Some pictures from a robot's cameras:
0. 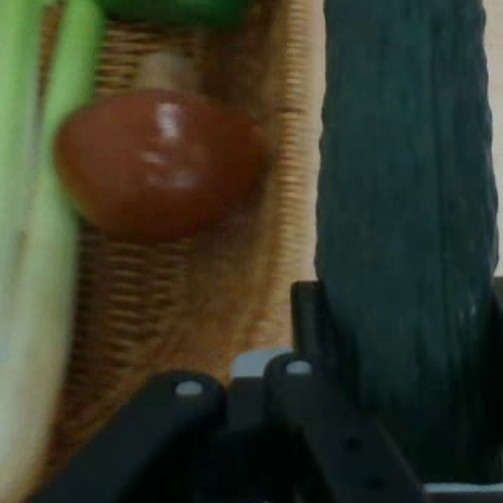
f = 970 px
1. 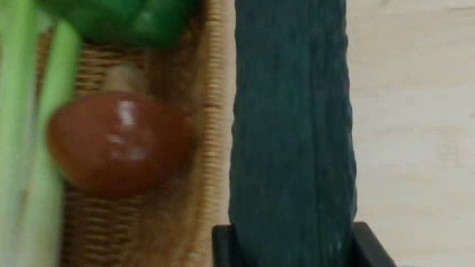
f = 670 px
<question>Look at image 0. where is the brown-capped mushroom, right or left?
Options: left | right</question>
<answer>left</answer>
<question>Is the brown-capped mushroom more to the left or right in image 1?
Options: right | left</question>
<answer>left</answer>
